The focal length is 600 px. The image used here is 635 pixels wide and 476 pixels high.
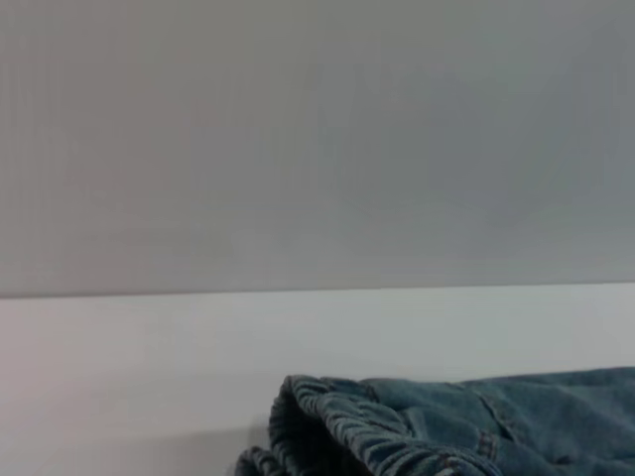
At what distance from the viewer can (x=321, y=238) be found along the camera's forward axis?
15.89 inches

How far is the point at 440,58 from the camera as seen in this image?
1.122 feet

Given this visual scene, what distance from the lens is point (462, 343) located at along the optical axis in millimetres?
416

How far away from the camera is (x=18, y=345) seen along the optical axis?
345 mm

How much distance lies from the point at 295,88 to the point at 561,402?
237 millimetres

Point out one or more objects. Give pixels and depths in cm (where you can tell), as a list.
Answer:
- ruffled elastic waistband (347, 426)
- white table (129, 357): 35.3 cm
- grey wall (317, 139): 35.5 cm

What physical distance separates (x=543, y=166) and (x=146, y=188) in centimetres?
26.2

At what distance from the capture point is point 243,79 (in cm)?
32.1

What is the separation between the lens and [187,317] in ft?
1.264

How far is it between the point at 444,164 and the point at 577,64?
97mm

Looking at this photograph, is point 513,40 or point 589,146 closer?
point 513,40

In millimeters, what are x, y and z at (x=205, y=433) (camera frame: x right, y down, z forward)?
(-56, 103, 324)

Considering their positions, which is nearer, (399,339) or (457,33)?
(457,33)

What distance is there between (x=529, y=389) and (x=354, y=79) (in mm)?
208

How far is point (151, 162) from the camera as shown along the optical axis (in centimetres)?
33.8

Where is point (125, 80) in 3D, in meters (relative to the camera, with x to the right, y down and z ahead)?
(-0.093, -0.081, 0.306)

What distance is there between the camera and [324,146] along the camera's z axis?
1.180ft
